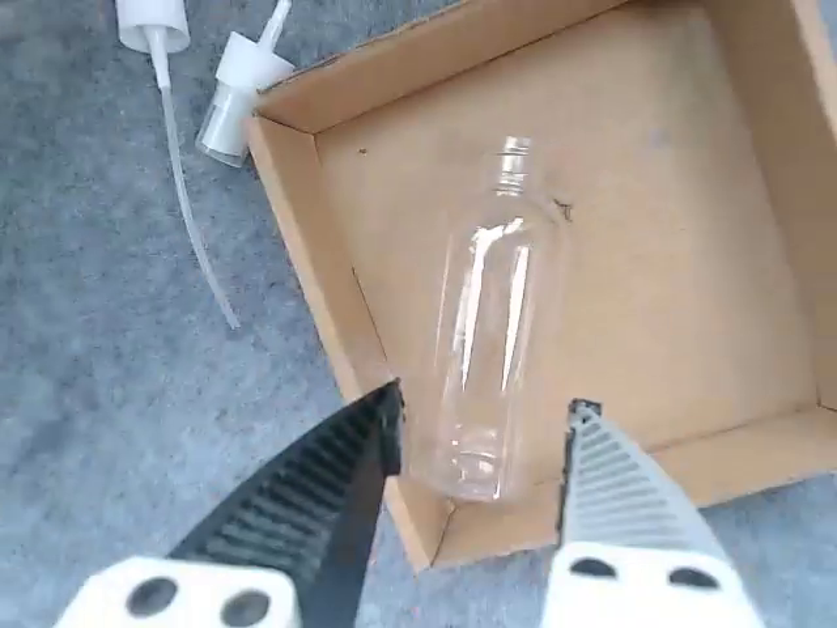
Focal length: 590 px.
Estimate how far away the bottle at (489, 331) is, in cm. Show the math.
Real span ≈ 13.0 cm
Opposite edges: (462, 499), (521, 138)
Span in the image = √((521 - 462)² + (499 - 138)²) = 366 px
Depth = focal length × real span / span in the image = 590 × 13.0 / 366 = 21.0 cm
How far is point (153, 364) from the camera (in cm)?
23.0
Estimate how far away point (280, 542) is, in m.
0.085
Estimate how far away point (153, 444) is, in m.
0.234
